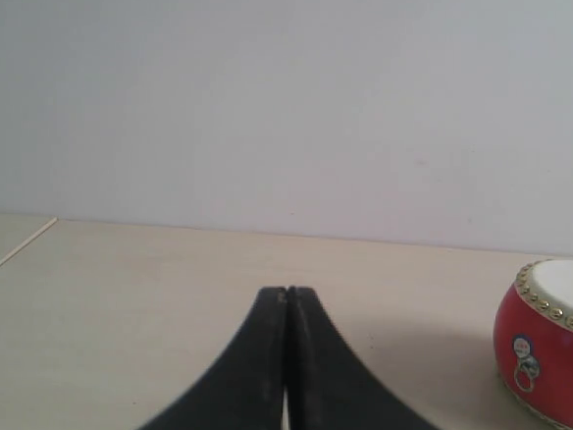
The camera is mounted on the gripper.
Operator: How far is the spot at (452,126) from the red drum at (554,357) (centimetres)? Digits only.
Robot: 29.7
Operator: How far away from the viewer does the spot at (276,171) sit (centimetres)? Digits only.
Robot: 60.6
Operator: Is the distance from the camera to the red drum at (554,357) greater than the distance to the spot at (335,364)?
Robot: Yes
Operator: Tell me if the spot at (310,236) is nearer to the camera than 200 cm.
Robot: Yes
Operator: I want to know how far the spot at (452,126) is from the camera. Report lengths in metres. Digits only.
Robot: 0.558
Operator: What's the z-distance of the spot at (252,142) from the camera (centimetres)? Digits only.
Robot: 59.0
